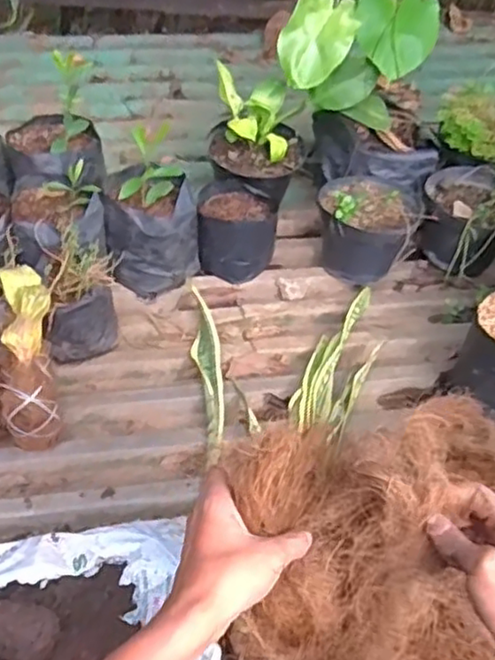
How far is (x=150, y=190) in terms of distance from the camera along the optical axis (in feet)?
3.701

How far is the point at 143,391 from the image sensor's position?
3.265 feet

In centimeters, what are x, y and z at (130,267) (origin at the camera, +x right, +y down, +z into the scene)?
(-18.6, -9.7, 109.5)

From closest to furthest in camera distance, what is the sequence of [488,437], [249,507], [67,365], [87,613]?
1. [249,507]
2. [87,613]
3. [488,437]
4. [67,365]

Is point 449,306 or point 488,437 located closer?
point 488,437

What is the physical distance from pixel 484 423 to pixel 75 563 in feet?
1.847

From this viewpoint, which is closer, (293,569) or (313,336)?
(293,569)

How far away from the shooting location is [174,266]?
112.3 cm

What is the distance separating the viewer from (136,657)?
15.20 inches

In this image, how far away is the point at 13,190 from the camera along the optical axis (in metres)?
1.109

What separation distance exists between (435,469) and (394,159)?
87.1cm

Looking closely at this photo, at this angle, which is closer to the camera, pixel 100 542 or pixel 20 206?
pixel 100 542

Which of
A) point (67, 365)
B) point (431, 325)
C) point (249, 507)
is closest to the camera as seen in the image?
point (249, 507)

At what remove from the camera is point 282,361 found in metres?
1.065

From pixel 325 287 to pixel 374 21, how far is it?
0.407 m

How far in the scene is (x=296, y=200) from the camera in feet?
4.456

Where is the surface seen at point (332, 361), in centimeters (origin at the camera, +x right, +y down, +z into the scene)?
(12.4, 4.8, 102.0)

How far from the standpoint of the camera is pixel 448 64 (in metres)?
1.876

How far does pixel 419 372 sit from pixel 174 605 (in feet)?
2.410

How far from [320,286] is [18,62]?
3.028 ft

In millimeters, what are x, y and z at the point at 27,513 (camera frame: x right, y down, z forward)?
(-283, 235, 841)

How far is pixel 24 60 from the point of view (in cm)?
160.0

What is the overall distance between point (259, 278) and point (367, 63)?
366 millimetres
